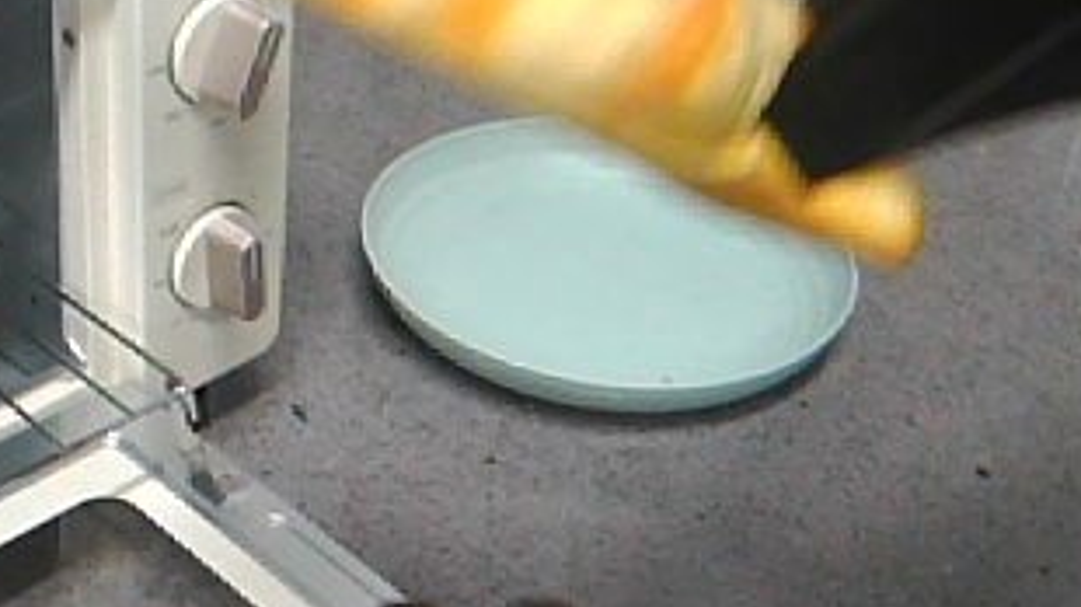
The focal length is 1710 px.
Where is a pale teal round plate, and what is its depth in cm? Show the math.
Location: (528, 245)
Edge pixels: (373, 184), (793, 372)
Apparent span = √((793 − 373)² + (372 − 184)²) = 460 px
True span ≈ 18.5 cm
Distance = focal length × true span / apparent span = 1710 × 18.5 / 460 = 68.8 cm
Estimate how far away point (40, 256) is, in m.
0.543
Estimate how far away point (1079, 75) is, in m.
0.301
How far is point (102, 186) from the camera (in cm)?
50.1
